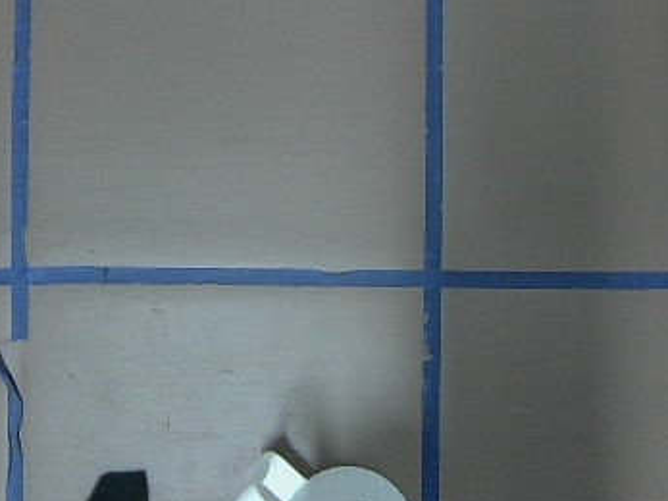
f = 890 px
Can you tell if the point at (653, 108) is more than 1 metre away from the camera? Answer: Nope
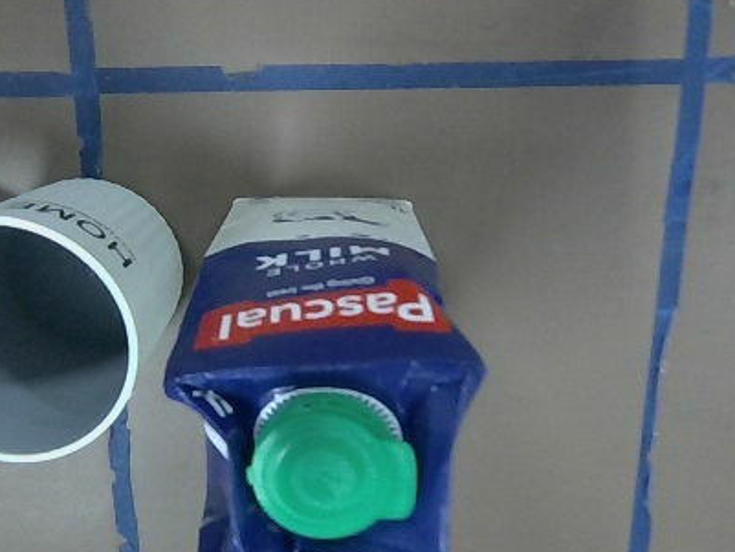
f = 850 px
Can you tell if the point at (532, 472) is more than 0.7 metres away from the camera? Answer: Nope
